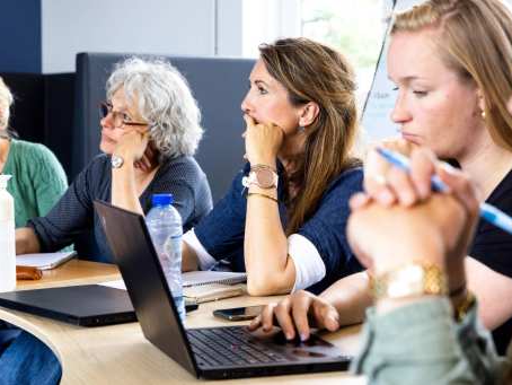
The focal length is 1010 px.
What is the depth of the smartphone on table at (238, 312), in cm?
170.7
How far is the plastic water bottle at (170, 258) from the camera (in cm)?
180.5
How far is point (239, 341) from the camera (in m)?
1.360
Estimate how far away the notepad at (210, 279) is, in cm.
210.5
